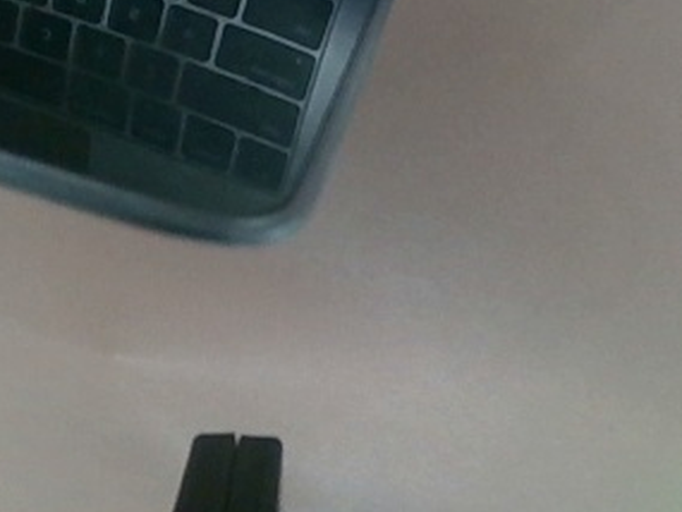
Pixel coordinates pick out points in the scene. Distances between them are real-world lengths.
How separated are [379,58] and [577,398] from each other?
0.174 m

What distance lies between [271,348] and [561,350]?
0.121 metres

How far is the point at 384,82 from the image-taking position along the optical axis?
12.12 inches

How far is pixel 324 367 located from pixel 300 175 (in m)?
0.108

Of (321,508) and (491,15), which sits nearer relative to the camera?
(491,15)

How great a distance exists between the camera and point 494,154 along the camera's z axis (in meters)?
0.319

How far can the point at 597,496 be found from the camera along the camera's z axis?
0.431 meters

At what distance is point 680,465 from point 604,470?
0.032 meters

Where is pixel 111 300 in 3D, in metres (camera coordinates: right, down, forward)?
(-0.101, 0.019, 0.407)

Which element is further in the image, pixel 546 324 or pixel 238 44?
pixel 546 324

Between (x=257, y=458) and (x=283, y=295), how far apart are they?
0.232 metres

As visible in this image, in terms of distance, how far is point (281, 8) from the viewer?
0.937 ft

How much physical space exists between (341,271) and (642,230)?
114mm

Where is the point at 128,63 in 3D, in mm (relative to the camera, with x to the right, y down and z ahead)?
(-73, -66, 310)

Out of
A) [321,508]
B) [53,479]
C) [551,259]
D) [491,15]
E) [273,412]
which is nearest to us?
[491,15]

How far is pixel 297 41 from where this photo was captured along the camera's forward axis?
0.293 meters

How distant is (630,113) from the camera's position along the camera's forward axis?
298 mm

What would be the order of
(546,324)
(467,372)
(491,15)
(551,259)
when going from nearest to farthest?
(491,15) → (551,259) → (546,324) → (467,372)

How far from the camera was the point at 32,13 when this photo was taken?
0.994 feet

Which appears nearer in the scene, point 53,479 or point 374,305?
point 374,305

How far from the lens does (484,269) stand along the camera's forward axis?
35.4 cm

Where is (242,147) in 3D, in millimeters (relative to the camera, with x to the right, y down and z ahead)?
(-35, -39, 326)

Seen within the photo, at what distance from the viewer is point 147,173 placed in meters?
0.342
